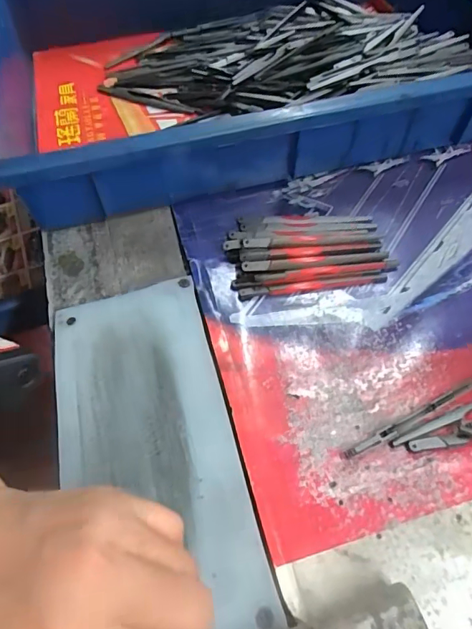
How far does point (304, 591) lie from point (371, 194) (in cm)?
27.3

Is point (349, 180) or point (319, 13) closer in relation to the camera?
point (349, 180)

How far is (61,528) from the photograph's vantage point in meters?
0.176

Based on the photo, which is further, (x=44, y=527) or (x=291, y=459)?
(x=291, y=459)

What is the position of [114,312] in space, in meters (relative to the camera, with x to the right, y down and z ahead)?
(-0.079, -0.002, 0.304)

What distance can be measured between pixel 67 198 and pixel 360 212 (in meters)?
0.219

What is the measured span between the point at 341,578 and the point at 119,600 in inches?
4.71

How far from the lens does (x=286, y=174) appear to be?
0.363m

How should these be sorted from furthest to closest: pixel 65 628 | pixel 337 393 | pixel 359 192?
pixel 359 192 → pixel 337 393 → pixel 65 628

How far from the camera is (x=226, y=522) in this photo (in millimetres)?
245

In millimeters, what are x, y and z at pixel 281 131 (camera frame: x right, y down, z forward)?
(31, -125, 305)

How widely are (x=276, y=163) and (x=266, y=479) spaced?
0.722ft

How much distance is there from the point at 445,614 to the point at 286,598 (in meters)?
0.073

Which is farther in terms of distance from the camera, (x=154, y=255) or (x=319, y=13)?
(x=319, y=13)

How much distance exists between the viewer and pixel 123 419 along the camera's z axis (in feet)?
0.891

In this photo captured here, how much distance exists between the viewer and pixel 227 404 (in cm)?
27.5

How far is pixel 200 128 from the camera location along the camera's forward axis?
0.300 m

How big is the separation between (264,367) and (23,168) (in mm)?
193

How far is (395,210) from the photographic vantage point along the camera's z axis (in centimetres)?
35.7

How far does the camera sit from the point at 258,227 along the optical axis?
344mm

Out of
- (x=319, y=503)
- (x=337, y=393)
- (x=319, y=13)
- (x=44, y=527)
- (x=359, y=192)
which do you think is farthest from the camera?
(x=319, y=13)

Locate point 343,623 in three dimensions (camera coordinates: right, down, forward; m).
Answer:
(0.045, 0.129, 0.211)

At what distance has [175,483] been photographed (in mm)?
254
